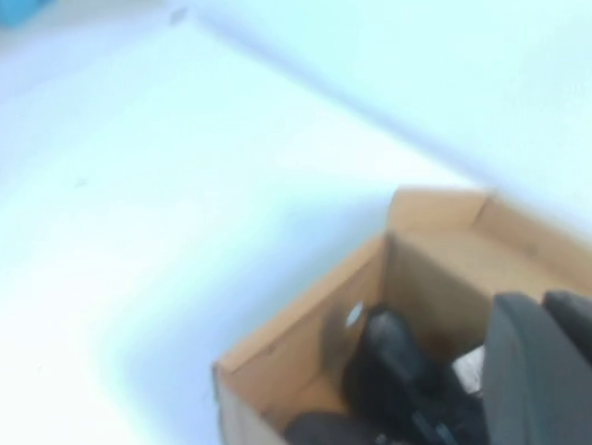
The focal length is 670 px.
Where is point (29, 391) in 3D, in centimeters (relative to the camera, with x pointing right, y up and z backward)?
(-25.2, -16.0, -64.2)

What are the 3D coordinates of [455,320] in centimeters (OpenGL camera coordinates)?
(14.5, -9.0, -62.8)

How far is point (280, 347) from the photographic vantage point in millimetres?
569

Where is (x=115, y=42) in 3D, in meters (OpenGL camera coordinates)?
(-0.294, 0.294, -1.095)

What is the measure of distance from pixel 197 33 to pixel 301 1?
0.244 meters

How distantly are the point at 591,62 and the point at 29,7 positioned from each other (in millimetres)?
909

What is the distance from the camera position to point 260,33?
105.5 centimetres

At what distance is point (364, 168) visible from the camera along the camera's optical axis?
0.885 metres

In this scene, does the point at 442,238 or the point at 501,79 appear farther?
the point at 501,79

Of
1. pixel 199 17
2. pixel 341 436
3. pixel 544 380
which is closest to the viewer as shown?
pixel 544 380

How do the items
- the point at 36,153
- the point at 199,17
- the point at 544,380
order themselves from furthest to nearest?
the point at 199,17 > the point at 36,153 > the point at 544,380

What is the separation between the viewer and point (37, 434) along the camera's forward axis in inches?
24.06

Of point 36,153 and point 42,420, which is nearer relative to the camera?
point 42,420

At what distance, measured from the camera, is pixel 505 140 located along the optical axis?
83.1 centimetres

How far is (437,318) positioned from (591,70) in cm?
30.2

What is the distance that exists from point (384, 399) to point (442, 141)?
0.423m

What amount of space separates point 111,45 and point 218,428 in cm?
70.5

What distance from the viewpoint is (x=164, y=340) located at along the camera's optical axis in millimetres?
687

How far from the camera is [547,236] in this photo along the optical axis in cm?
77.0

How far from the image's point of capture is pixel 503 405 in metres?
0.089

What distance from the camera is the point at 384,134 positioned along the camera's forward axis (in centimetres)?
93.5

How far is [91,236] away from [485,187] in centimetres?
48.7
